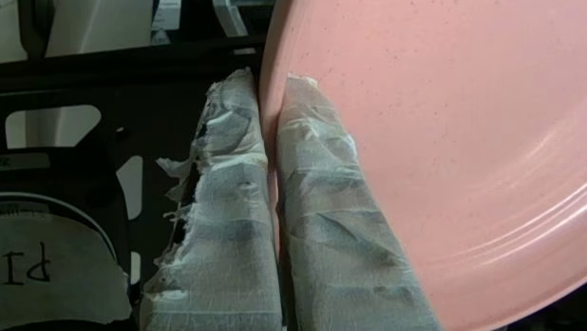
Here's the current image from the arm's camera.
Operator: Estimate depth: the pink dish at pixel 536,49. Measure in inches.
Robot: Maybe 8.0 in.
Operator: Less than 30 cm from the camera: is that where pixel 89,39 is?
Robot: No
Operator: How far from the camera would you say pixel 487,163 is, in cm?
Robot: I'd estimate 21.9 cm.
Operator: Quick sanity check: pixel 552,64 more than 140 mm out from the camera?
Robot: Yes
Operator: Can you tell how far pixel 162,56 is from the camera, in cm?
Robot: 22.2 cm from the camera.
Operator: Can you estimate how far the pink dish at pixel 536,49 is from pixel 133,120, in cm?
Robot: My estimate is 13.5 cm.
